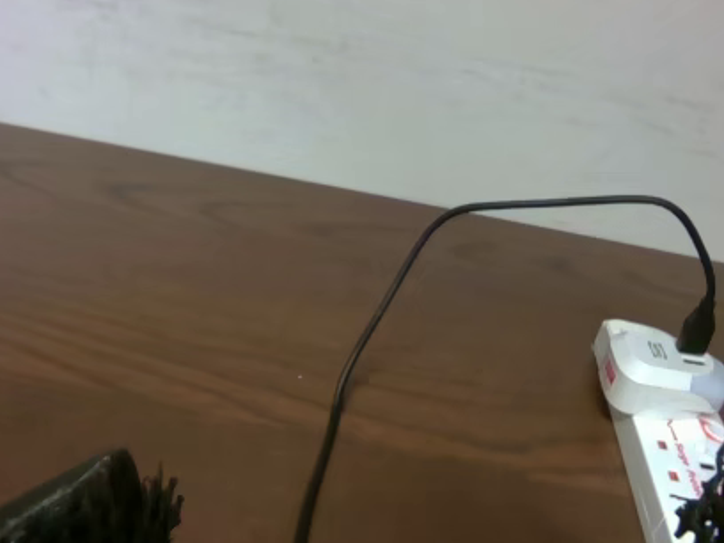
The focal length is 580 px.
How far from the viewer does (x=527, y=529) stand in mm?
273

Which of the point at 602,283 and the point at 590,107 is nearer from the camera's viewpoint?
the point at 602,283

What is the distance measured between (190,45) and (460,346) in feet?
1.35

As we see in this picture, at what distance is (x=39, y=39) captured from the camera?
0.62 meters

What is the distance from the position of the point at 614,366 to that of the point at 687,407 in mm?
47

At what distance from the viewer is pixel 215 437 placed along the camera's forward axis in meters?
0.31

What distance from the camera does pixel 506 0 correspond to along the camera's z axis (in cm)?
50.9

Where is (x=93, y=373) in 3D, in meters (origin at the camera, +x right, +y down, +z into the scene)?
(-0.155, 0.059, 0.348)

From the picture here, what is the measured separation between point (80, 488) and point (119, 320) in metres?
0.33

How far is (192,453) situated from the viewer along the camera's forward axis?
30.2 centimetres

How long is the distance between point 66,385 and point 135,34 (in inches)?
15.77

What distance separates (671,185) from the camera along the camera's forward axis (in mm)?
552

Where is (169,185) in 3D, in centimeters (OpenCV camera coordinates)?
(-18.4, -8.3, 58.1)

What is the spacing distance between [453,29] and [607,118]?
169mm

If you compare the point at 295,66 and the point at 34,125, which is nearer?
the point at 295,66

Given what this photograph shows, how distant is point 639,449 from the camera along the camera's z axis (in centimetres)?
30.4

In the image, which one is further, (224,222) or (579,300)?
(224,222)

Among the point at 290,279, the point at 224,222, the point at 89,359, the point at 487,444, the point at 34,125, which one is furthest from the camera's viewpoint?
the point at 34,125

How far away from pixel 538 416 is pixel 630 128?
0.33 metres

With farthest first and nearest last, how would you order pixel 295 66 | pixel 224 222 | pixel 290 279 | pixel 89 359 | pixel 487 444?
pixel 295 66, pixel 224 222, pixel 290 279, pixel 89 359, pixel 487 444

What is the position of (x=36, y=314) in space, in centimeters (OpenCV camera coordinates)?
(-20.8, 2.8, 39.1)

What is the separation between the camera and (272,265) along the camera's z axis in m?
0.47

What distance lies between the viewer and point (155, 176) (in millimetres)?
599
